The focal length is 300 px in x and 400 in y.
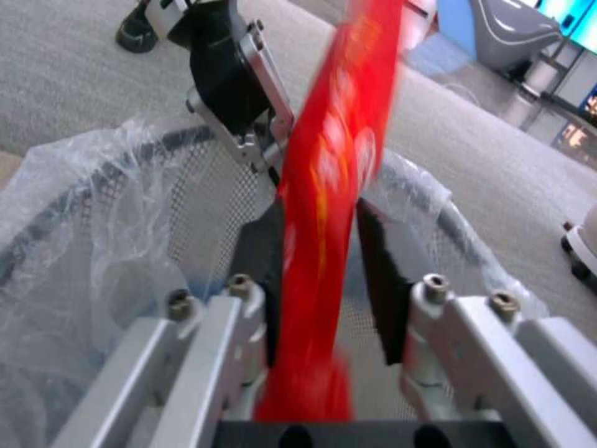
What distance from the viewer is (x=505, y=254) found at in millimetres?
1004

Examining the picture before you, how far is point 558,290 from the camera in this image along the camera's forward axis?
0.964m

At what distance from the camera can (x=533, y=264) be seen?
972mm

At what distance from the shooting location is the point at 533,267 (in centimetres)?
97.2
